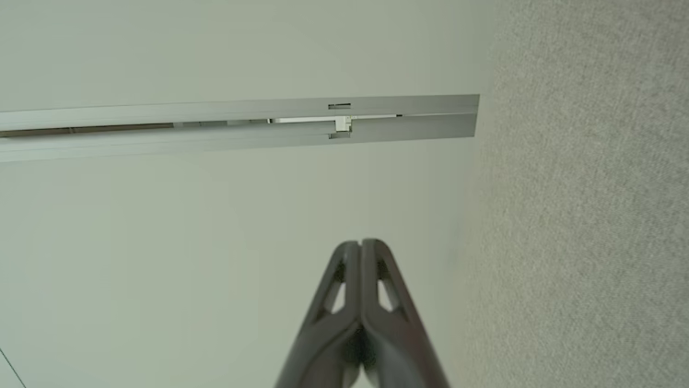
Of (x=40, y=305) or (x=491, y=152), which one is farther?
(x=40, y=305)

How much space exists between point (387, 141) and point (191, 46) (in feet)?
1.074

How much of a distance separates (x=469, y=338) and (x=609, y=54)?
0.309 m

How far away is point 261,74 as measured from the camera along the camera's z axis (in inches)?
27.18

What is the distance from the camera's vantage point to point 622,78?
19.6 centimetres

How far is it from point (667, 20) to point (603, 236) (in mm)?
94

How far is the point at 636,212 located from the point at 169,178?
0.696 meters

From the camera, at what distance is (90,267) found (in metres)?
0.831

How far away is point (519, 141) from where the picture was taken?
30.3 centimetres

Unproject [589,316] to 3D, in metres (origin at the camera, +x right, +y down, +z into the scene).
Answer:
(0.123, 0.061, 0.223)

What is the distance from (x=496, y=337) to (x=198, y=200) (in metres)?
0.568

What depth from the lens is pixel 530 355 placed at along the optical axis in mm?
290

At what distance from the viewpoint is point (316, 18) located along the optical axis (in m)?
0.651

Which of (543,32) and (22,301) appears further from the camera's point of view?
(22,301)

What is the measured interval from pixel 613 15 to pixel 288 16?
0.517 meters

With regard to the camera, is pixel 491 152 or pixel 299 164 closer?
pixel 491 152

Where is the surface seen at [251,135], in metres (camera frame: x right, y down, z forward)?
(-0.145, -0.091, 0.725)

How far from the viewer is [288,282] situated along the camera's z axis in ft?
2.896

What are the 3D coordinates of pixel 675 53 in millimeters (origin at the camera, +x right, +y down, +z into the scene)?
(122, -51, 167)

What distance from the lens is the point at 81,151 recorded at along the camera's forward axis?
700 mm

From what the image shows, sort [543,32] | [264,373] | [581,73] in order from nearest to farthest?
[581,73]
[543,32]
[264,373]

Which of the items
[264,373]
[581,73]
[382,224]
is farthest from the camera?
[264,373]

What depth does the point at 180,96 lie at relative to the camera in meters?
0.701
